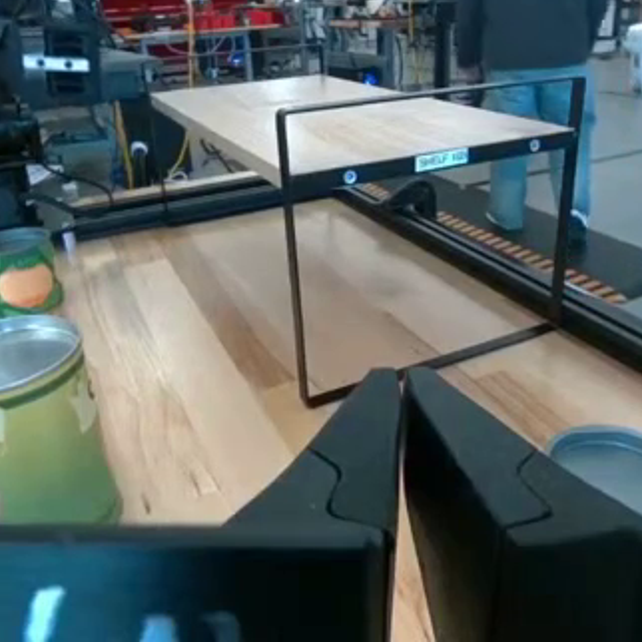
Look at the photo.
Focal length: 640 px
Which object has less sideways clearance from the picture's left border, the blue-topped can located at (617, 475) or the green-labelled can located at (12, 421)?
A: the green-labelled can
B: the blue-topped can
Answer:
A: the green-labelled can
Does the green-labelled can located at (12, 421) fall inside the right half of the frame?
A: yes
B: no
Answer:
B: no
